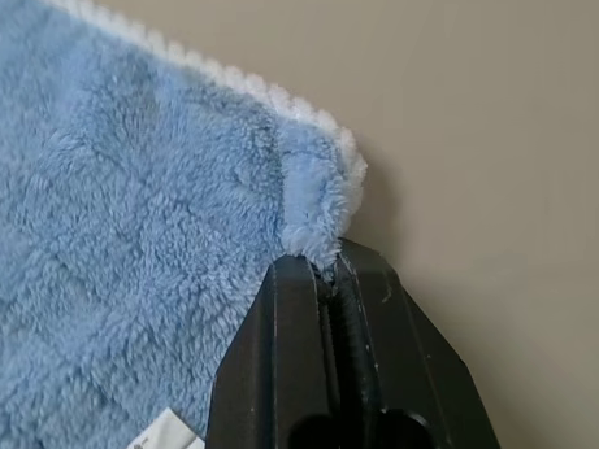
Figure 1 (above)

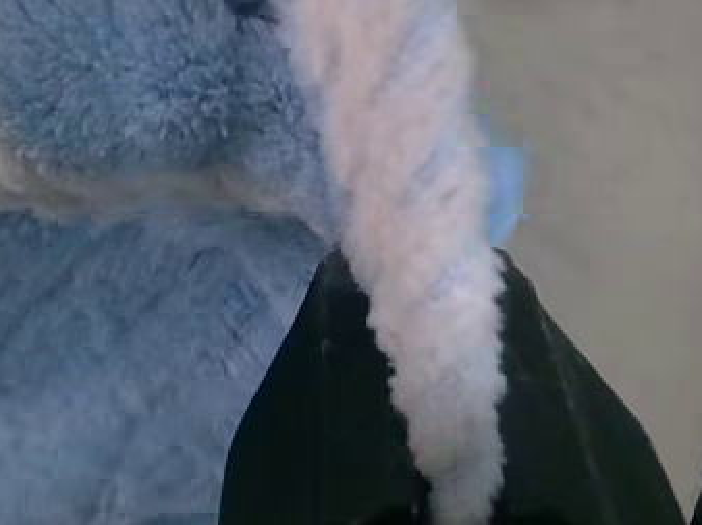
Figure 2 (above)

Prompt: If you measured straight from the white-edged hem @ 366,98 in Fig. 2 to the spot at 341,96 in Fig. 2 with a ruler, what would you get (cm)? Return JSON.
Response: {"answer_cm": 0.2}

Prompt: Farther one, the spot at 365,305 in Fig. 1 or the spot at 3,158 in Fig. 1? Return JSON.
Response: {"answer": "spot at 3,158 in Fig. 1"}

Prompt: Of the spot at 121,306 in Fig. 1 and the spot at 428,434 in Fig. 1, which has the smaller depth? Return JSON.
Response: {"answer": "spot at 428,434 in Fig. 1"}

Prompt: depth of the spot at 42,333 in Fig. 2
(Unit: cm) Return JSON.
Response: {"answer_cm": 10.1}

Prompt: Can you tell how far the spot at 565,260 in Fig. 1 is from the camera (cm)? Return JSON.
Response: {"answer_cm": 10.8}

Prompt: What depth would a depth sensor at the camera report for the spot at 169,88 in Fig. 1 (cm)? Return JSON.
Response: {"answer_cm": 11.8}

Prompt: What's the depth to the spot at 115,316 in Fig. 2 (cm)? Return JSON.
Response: {"answer_cm": 10.4}

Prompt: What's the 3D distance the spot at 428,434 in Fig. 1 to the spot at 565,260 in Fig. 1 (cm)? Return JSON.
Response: {"answer_cm": 6.7}

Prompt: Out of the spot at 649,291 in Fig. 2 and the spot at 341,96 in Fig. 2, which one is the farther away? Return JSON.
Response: {"answer": "spot at 649,291 in Fig. 2"}

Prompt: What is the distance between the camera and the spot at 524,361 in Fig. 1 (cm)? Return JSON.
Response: {"answer_cm": 9.7}

